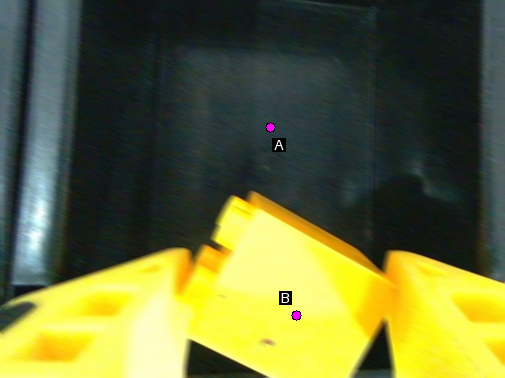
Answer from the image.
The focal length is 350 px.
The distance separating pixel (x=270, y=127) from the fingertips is 3 inches.
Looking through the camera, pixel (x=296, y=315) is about 3 inches away.
